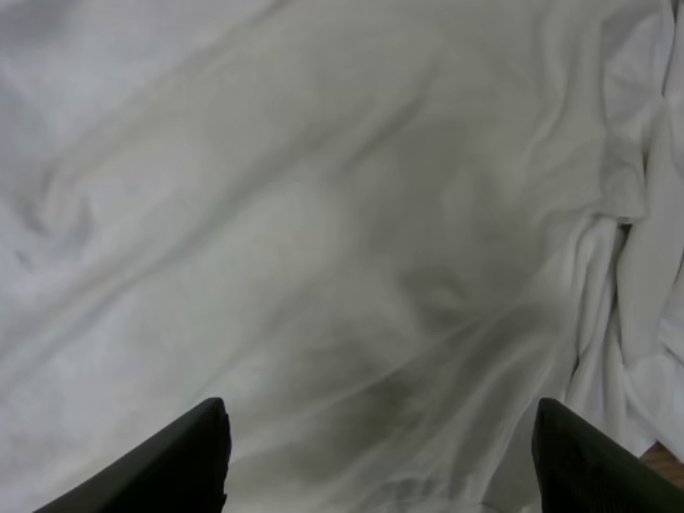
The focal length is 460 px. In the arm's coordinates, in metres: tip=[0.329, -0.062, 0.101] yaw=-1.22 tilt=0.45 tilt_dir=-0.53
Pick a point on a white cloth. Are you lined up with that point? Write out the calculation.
White cloth: at (371, 215)
Going straight down, the gripper lands at: (290, 289)
Error right in the picture ≈ 0.037 m
Error up in the picture ≈ 0.032 m
Picture right, in the arm's axes = (cos(yaw), sin(yaw)) = (cos(-1.22), sin(-1.22)) = (0.344, -0.939)
Picture up, in the arm's axes = (-sin(yaw), cos(yaw)) = (0.939, 0.344)
Move = error right · picture right + error up · picture up = 0.037 · (0.344, -0.939) + 0.032 · (0.939, 0.344) = (0.043, -0.024) m
Goal = tip + move = (0.329, -0.062) + (0.043, -0.024) = (0.372, -0.086) m
Distance to move = √(0.043² + (-0.024)²) = 0.049 m
Lined up (within 0.02 m)? 0.049 ≥ 0.02, so no
